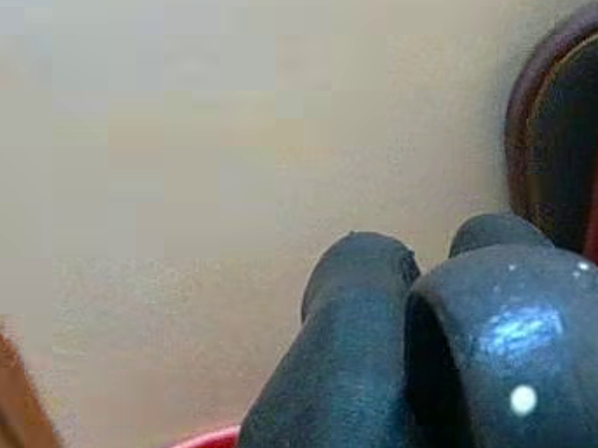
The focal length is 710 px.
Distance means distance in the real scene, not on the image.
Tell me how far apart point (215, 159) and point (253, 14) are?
10.8cm

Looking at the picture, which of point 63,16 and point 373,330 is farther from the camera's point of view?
point 63,16

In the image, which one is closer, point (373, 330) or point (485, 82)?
point (373, 330)

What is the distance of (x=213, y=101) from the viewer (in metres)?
0.490

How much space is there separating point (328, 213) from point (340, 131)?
71 mm

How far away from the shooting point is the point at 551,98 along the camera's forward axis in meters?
0.486

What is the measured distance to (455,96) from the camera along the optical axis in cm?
51.5

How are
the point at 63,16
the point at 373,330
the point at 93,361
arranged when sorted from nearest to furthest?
the point at 373,330 → the point at 63,16 → the point at 93,361

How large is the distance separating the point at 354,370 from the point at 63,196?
479mm

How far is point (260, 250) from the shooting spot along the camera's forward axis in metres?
0.563

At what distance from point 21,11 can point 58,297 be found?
21.6 centimetres

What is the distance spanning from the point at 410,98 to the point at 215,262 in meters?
0.197

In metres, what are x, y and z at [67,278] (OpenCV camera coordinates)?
(-0.168, 0.040, 0.548)

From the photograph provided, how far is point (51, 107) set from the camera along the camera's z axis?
475 mm

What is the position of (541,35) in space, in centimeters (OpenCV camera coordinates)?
(17.9, -13.9, 49.9)

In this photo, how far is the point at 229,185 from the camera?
1.731 feet

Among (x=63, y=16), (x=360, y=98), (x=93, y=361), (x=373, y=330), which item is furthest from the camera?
(x=93, y=361)

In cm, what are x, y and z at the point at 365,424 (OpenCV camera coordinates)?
(0.6, 1.7, 6.0)

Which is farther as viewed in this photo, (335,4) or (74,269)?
(74,269)

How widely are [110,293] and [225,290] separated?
8.7 cm

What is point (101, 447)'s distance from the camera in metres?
0.653

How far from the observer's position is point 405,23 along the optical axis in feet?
1.573

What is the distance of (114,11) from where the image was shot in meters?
0.448
